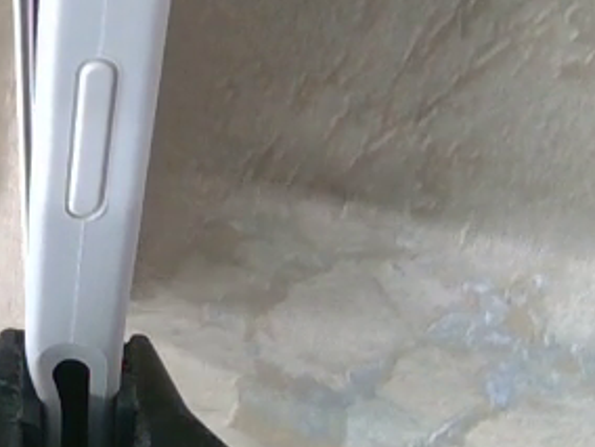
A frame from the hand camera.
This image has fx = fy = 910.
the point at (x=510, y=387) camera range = 17.9 cm
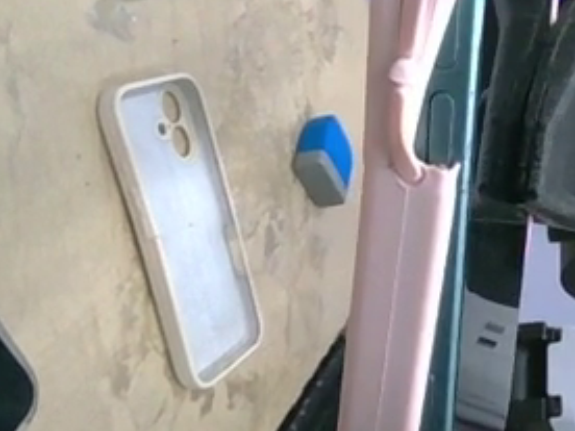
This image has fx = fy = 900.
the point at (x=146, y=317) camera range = 43.7 cm
